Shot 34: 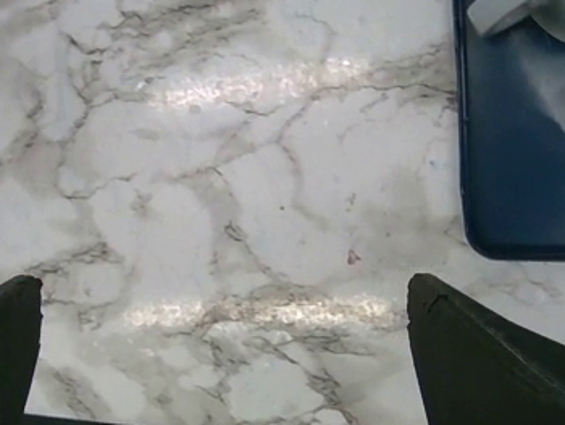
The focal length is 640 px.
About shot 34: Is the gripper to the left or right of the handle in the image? Left.
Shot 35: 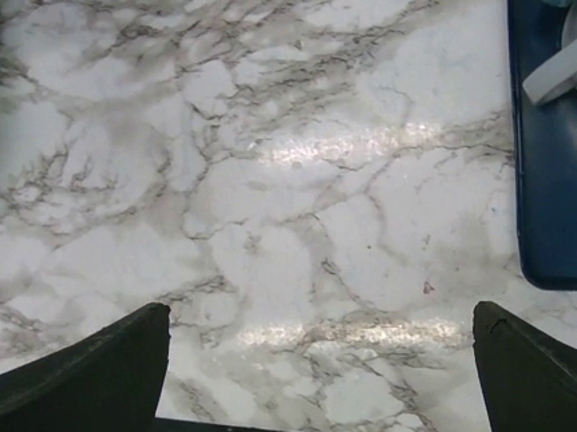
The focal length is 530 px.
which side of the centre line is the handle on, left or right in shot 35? Right.
